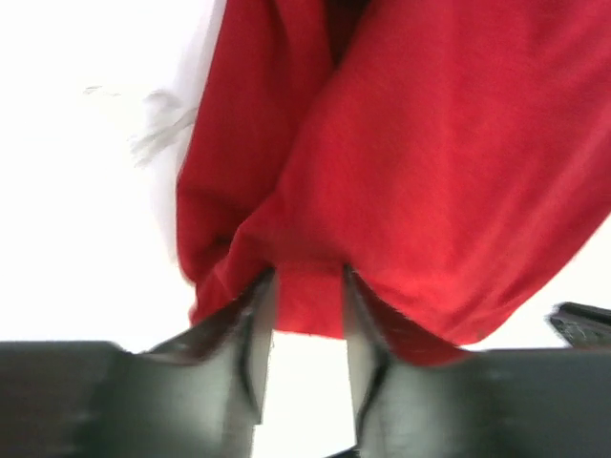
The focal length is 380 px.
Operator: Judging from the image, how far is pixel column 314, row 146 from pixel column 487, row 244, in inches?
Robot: 4.3 in
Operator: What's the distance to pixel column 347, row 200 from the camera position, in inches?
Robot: 5.2 in
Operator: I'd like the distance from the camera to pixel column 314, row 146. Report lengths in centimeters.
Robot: 12.4 cm
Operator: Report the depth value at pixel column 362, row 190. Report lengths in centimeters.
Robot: 13.4 cm
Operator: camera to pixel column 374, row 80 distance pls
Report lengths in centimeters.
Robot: 11.9 cm
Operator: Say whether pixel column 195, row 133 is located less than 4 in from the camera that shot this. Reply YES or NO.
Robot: NO
